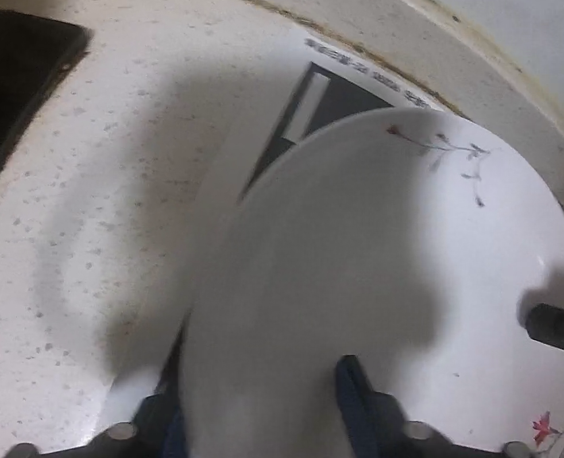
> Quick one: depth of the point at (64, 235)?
0.141 m
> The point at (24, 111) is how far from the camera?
0.146 m
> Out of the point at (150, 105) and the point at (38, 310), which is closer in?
The point at (38, 310)
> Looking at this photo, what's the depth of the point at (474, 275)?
0.165 m
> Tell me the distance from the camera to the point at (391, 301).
0.150 m
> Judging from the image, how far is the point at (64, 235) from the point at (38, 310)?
0.038 m
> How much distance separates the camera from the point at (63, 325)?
0.133 m
